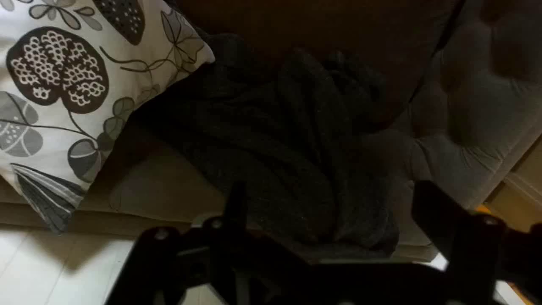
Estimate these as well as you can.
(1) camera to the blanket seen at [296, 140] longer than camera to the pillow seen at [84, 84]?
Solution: yes
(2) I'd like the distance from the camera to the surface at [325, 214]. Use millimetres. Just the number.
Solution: 647
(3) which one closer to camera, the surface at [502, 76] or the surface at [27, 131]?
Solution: surface at [27, 131]
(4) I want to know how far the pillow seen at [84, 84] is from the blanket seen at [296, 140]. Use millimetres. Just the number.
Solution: 413
